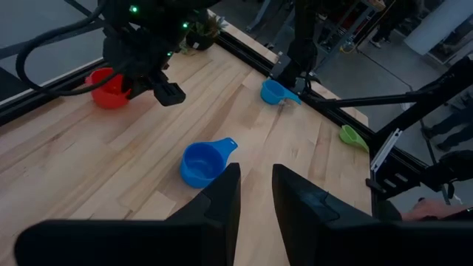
the handle at pixel [225, 145] left-right relation to gripper	Left.
lateral correction for the blue cup at pixel [205, 154]	Left 3 in.
the handle at pixel [225, 145] forward offset from the jaw tips along the tool axis	14 in.
the blue cup at pixel [205, 154] along-axis distance ahead of gripper	13 in.
